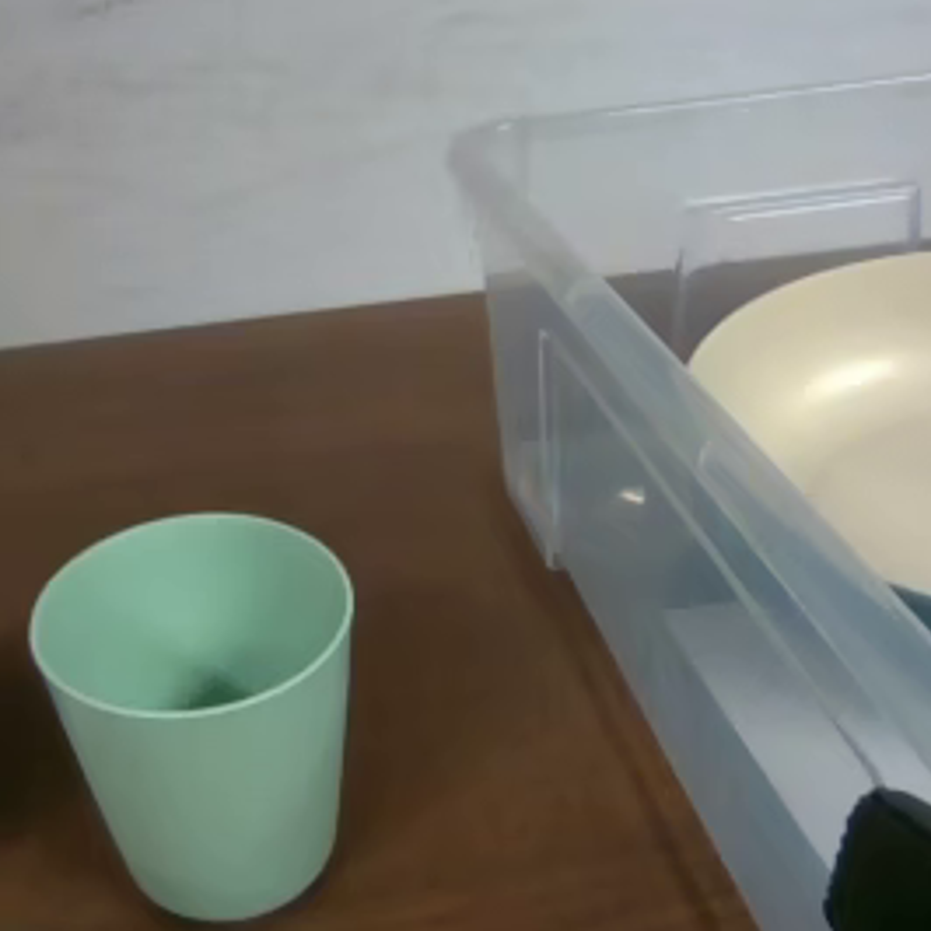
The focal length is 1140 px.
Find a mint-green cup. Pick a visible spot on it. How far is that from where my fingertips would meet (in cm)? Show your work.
Where the fingertips would meet: at (294, 861), depth ≈ 9.5 cm
Mint-green cup: at (197, 614), depth ≈ 31.5 cm
Forward = object depth − fingertip depth = 31.5 − 9.5 = 22.0 cm
Right of the fingertips ≈ -2.9 cm
Down from the fingertips ≈ 0.9 cm
Straight-line distance = √(forward² + right² + down²) = √(22.0² + (-2.9)² + 0.9²) = 22.2 cm
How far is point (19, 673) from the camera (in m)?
0.387
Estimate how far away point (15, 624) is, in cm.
41.1
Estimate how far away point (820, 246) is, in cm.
43.4
